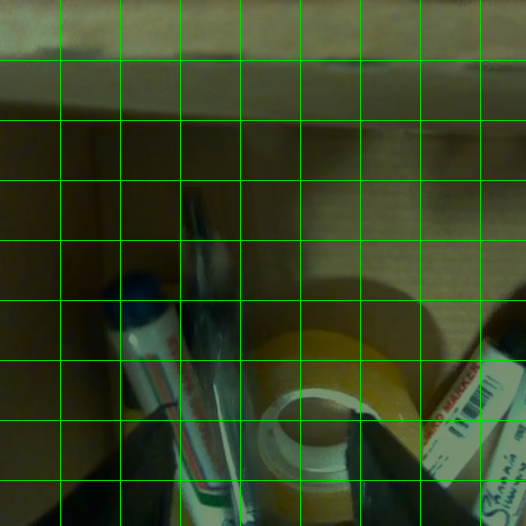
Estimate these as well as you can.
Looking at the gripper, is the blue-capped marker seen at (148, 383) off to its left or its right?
Left.
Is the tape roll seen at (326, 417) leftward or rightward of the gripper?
Right.
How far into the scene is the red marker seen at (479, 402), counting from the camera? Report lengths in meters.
~0.133 m.
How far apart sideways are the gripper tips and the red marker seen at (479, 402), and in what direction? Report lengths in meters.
Right: 0.061 m.
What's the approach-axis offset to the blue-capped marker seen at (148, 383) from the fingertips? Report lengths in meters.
~0.023 m.
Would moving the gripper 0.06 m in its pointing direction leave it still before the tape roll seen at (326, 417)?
No.
